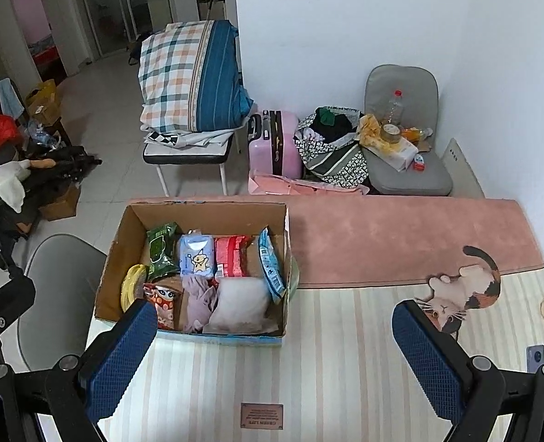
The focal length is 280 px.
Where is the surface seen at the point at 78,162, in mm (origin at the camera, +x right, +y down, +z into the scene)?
(-1347, -401, 1614)

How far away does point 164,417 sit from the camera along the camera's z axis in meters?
0.400

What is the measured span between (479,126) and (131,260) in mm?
1266

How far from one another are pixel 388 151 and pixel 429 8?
0.698 meters

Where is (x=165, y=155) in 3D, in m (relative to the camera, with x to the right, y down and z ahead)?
(-0.500, -0.305, 1.234)

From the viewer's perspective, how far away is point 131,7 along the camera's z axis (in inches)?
114.49

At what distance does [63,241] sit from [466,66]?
5.068 ft

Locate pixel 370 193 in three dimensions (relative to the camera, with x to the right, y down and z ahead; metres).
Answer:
(0.425, -0.117, 1.167)

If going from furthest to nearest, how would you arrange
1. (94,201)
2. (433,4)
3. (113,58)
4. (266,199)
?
1. (113,58)
2. (94,201)
3. (433,4)
4. (266,199)

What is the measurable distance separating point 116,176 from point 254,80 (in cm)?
120.4

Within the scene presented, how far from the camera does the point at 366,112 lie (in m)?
1.233

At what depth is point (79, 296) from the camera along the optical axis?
54.6cm

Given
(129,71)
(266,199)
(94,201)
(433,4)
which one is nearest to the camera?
(266,199)

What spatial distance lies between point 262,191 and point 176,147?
450 mm

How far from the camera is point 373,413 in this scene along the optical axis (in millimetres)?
399

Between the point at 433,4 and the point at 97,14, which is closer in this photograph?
the point at 433,4

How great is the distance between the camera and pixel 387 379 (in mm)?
435

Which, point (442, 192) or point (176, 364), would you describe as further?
point (442, 192)

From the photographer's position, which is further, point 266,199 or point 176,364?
point 266,199

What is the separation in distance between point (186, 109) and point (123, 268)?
0.874 meters

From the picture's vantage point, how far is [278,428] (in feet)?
1.297

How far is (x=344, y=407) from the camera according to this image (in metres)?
0.412

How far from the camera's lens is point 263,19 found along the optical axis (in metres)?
0.953
